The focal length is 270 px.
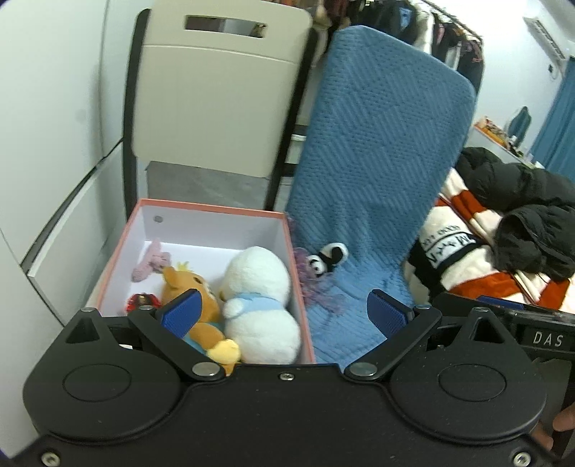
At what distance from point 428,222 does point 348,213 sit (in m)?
0.26

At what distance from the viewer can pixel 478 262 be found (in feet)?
1.77

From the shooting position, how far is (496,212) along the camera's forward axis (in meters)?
0.68

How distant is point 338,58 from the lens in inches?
16.05

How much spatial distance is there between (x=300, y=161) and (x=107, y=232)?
56.7 centimetres

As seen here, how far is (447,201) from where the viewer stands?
27.81 inches

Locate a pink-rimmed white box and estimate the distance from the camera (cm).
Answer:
[216, 210], 54.4 cm

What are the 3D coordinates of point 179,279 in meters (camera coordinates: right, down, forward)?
(-0.159, 0.059, 0.364)

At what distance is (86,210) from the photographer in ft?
1.65

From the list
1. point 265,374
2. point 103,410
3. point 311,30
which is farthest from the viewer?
point 311,30

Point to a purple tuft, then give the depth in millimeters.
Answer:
[316, 287], 585 millimeters

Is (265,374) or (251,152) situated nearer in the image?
(265,374)

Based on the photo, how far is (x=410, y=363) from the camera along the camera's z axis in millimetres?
61

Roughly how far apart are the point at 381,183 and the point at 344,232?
14.4 cm

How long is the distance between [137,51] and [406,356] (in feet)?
1.93

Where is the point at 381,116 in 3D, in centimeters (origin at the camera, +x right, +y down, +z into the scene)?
(18.7, -24.8, 47.8)

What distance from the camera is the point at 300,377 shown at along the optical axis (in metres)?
0.06

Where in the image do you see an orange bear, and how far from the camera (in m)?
(208, 306), 0.371 m

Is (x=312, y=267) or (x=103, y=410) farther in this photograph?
(x=312, y=267)

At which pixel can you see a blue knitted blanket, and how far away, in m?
(377, 172), 0.548 m

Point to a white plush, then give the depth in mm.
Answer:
(259, 298), 389 mm

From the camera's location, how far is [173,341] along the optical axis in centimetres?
7.4

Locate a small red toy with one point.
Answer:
(140,300)
